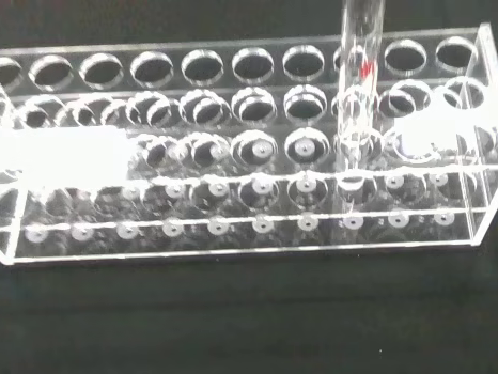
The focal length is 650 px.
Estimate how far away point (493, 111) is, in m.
0.29
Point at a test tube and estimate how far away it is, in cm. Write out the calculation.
Pixel: (358, 87)
Opposite edges: (338, 84), (376, 86)
Apparent size = sqrt((376 - 338)^2 + (86 - 84)^2) = 38 px
Actual size: about 1.6 cm
Depth = focal length * actual size / apparent size = 650 * 1.6 / 38 = 27.4 cm
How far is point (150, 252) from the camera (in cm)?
34.1
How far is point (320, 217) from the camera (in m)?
0.31
